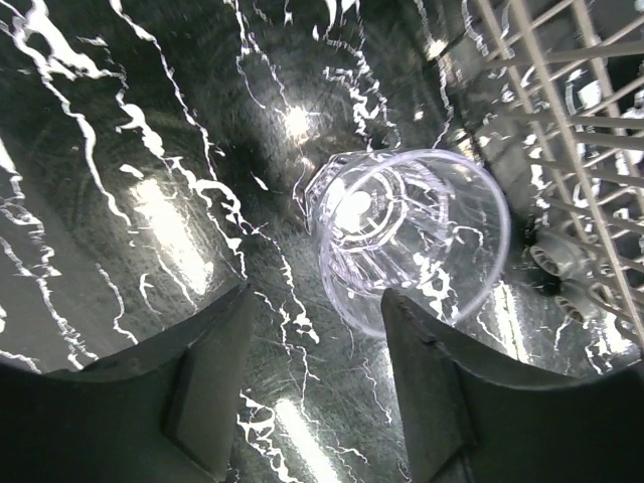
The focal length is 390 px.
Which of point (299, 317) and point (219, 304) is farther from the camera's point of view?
point (299, 317)

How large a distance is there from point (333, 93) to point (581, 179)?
132 mm

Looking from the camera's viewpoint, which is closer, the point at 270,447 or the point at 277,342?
the point at 277,342

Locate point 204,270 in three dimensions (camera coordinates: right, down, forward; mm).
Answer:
(-71, 15, 236)

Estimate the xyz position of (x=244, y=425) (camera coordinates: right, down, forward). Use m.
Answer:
(-0.057, 0.129, 0.280)

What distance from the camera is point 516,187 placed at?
26.5 cm

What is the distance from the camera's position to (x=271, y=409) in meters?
0.281

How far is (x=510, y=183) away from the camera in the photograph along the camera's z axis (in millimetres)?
263

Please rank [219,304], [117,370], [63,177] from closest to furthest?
[117,370]
[219,304]
[63,177]

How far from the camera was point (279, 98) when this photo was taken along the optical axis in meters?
0.213

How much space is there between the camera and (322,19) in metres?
0.205

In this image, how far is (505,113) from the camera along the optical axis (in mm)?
245

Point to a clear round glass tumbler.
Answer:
(408, 236)

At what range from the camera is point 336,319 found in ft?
0.878

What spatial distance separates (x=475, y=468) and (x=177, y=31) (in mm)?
215

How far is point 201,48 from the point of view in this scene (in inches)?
7.76

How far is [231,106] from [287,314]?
13.2cm

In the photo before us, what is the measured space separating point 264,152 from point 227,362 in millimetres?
143
